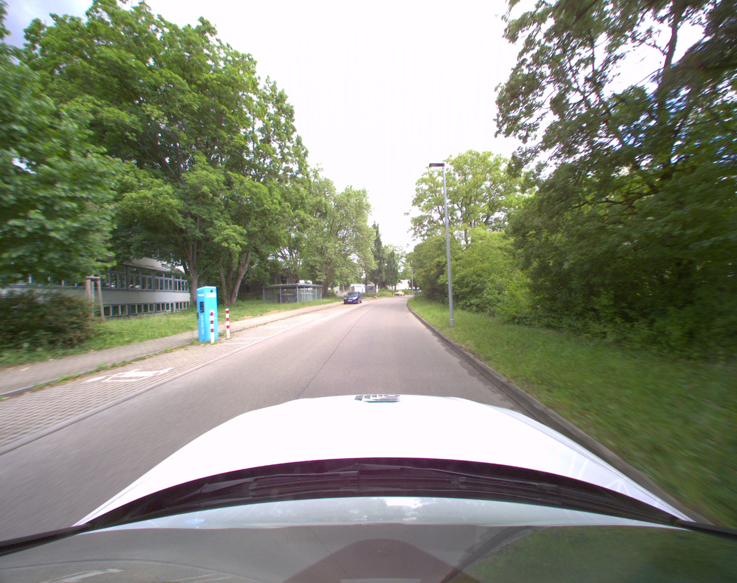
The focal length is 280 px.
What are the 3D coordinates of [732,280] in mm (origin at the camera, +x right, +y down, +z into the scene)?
(6147, -163, 4722)

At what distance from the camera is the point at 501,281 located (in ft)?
39.4

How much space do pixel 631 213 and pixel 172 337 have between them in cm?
1332

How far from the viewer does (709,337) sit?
4789mm

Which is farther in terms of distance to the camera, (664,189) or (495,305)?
(495,305)

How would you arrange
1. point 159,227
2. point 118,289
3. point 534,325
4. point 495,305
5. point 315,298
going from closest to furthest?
point 534,325, point 495,305, point 159,227, point 118,289, point 315,298

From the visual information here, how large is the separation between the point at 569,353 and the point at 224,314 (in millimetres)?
9441

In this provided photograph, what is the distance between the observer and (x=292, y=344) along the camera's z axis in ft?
27.1

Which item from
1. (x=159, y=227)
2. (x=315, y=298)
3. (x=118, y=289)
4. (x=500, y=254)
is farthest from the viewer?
(x=315, y=298)

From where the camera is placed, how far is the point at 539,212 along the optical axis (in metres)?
7.03

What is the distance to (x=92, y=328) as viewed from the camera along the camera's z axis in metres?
7.70

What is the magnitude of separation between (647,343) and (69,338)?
45.8 feet

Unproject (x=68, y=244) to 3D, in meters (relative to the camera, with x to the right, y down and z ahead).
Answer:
(-6.28, -0.93, 5.69)

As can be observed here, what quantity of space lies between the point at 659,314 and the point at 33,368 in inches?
544

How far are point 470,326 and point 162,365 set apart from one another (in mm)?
8579

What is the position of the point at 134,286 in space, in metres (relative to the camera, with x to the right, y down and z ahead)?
(-25.20, -0.38, 29.10)

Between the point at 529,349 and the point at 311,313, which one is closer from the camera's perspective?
the point at 529,349

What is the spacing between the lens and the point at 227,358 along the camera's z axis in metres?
6.68

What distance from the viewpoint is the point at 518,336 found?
7.41 meters

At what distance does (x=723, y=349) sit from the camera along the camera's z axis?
15.4 ft

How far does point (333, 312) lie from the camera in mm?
20472

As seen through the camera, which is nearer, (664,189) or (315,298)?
(664,189)

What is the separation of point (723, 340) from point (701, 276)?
1.65 m
